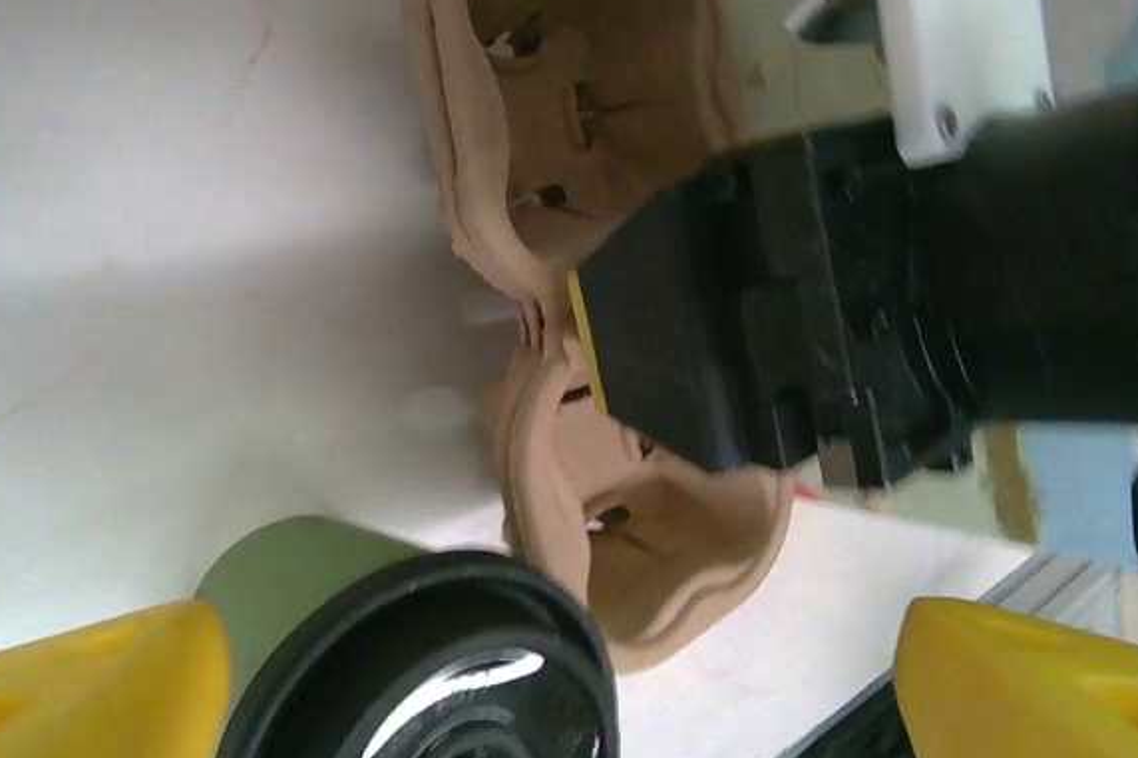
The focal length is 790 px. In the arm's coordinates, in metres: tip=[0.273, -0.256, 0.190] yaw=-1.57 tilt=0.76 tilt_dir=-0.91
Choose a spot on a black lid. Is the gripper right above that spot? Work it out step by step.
Black lid: at (432, 699)
Where the gripper would land: (213, 468)
Gap right in the image: about 0.008 m
Gap up in the image: about -0.028 m
Image right, in the arm's axes = (cos(yaw), sin(yaw)) = (cos(-1.57), sin(-1.57)) = (0.001, -1.000)
Image up, in the arm's axes = (-sin(yaw), cos(yaw)) = (1.000, 0.001)
Move = gap right * image right + gap up * image up = 0.008 * (0.001, -1.000) + (-0.028) * (1.000, 0.001) = (-0.028, -0.008) m
Goal = tip + move = (0.273, -0.256) + (-0.028, -0.008) = (0.245, -0.264) m
Distance to move = sqrt((-0.028)^2 + (-0.008)^2) = 0.029 m
Lined up (within 0.02 m)? 0.029 >= 0.02, so no
